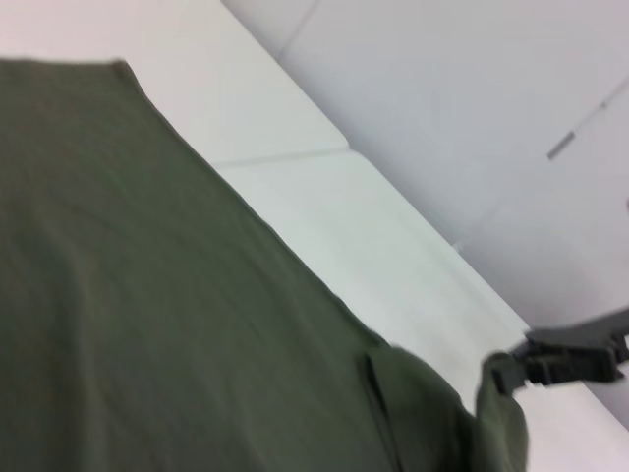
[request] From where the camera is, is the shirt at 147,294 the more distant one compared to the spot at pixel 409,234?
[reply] No.
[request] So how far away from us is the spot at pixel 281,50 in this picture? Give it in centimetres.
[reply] Roughly 94.2 centimetres from the viewpoint.
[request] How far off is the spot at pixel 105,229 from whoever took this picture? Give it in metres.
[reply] Its depth is about 0.425 metres.
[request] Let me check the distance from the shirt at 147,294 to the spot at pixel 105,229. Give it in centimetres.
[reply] Best guess: 5.9 centimetres.
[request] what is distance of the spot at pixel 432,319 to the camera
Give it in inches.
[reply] Depth: 25.4 inches.
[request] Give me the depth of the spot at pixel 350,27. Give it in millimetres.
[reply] 881 millimetres from the camera.
